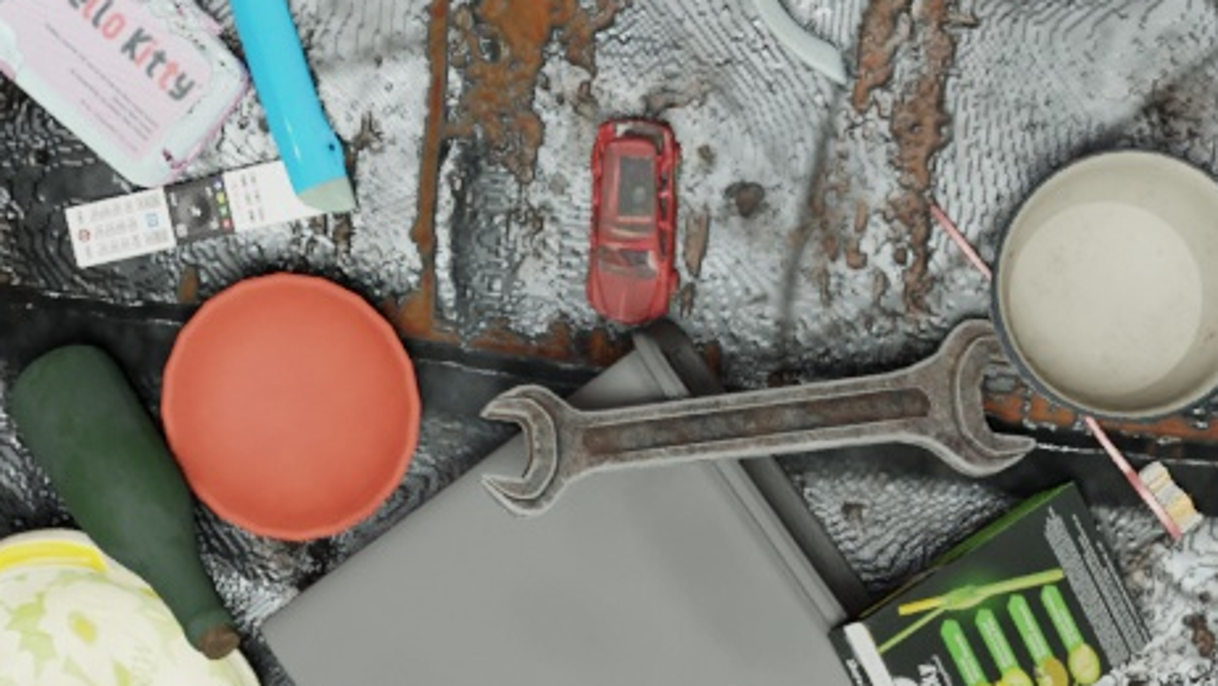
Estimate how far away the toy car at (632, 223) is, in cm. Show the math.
Opposite edges: (633, 118), (632, 326)
Physical span parallel to the image plane: about 9.3 cm
Span in pixels = sqrt((633 - 632)^2 + (326 - 118)^2) = 208 px
Focal length: about 2420 px
Distance = focal length * physical span / span in pixels = 2420 * 9.3 / 208 = 108.2 cm
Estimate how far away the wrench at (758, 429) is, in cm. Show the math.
Opposite edges: (484, 478), (983, 404)
Physical span parallel to the image plane: about 21.3 cm
Span in pixels = sqrt((983 - 484)^2 + (478 - 404)^2) = 504 px
Distance = focal length * physical span / span in pixels = 2420 * 21.3 / 504 = 102.3 cm
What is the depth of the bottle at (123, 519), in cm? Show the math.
Opposite edges: (39, 356), (234, 651)
Physical span parallel to the image plane: about 16.0 cm
Span in pixels = sqrt((234 - 39)^2 + (651 - 356)^2) = 354 px
Distance = focal length * physical span / span in pixels = 2420 * 16.0 / 354 = 109.4 cm
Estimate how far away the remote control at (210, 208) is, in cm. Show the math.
Opposite edges: (70, 239), (292, 188)
Physical span parallel to the image plane: about 10.6 cm
Span in pixels = sqrt((292 - 70)^2 + (239 - 188)^2) = 228 px
Distance = focal length * physical span / span in pixels = 2420 * 10.6 / 228 = 112.5 cm
